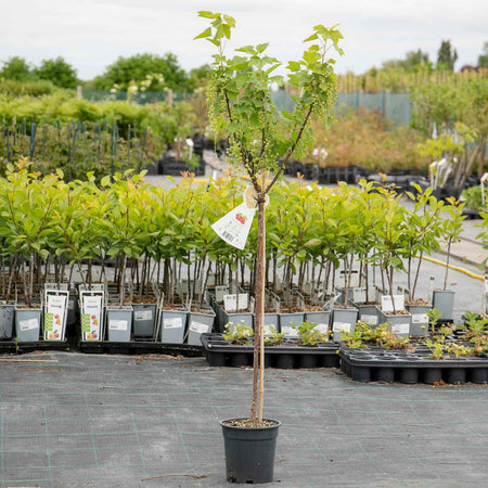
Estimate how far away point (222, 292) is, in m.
6.969
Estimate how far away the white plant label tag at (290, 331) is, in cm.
651.8
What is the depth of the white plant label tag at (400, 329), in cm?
668.4
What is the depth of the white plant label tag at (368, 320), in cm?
687.3
